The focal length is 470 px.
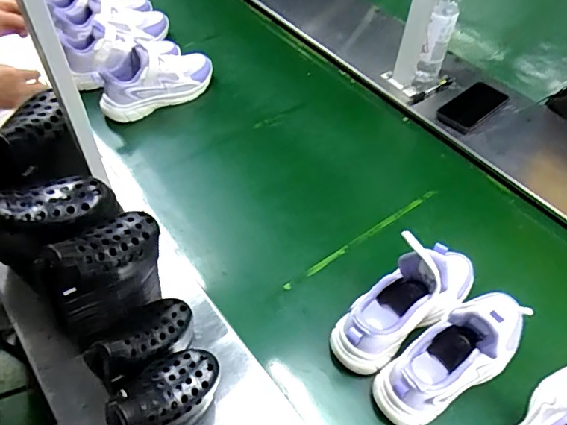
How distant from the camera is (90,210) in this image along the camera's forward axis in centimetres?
56.2

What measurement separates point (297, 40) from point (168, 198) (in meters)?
0.605

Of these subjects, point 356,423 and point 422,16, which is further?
point 422,16

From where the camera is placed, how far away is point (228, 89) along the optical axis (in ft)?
3.320

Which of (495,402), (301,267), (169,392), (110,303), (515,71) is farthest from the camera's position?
(515,71)

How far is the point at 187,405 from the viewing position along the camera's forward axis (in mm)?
507

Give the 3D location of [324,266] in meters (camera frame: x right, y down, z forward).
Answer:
(0.067, 0.087, 0.751)

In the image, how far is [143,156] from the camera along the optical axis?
2.993 ft

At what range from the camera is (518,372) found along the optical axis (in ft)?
2.126

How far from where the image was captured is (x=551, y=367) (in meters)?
0.648

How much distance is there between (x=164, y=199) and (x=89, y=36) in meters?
0.417

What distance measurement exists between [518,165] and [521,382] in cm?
43.4

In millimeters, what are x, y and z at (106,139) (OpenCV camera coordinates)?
(-365, -150, 962)

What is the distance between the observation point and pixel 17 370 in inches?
53.45

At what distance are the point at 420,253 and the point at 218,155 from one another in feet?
1.495

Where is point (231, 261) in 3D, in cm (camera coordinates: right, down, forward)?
(-8.4, 7.9, 75.2)

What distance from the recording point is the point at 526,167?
2.933 ft

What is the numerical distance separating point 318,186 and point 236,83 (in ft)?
1.108

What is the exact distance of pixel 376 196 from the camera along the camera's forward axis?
844 millimetres

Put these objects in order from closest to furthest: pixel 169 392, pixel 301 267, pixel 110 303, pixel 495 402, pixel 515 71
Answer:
pixel 169 392 → pixel 110 303 → pixel 495 402 → pixel 301 267 → pixel 515 71

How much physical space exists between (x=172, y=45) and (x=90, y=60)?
175 mm

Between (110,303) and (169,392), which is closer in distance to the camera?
(169,392)

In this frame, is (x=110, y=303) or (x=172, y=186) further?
(x=172, y=186)
